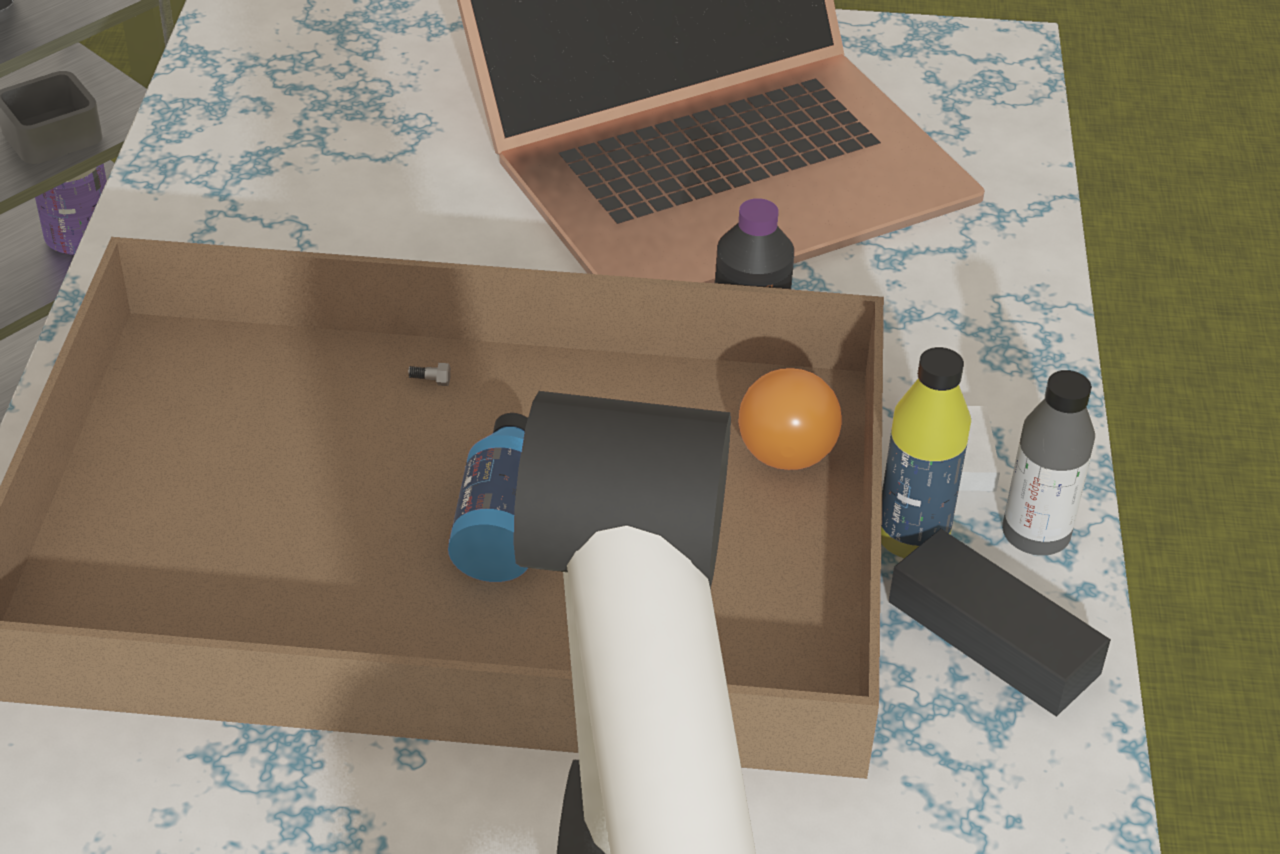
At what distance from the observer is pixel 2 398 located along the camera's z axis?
256.9 cm

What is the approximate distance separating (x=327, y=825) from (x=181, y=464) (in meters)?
0.349

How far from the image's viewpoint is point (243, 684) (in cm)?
134.5

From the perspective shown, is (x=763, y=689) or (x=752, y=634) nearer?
(x=763, y=689)

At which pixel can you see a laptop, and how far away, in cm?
(697, 128), 185.0 cm

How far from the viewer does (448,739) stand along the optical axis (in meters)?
1.365

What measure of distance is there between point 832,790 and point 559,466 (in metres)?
0.636

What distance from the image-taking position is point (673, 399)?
1607 millimetres

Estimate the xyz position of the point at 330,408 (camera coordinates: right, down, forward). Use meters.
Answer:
(-0.236, -0.014, 1.590)

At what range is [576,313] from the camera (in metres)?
1.622

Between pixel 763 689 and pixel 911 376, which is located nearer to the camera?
pixel 763 689

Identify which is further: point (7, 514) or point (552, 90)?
point (552, 90)

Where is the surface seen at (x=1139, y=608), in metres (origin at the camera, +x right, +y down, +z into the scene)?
(0.572, 0.208, 2.385)

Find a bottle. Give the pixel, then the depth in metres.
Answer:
(925, 454), 1.423 metres

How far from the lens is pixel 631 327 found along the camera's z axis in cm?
162.7

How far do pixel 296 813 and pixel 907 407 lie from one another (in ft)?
1.595

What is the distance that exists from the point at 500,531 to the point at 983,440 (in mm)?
381

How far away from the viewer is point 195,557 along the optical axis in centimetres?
147.5

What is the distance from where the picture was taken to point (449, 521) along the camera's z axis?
150.7 centimetres
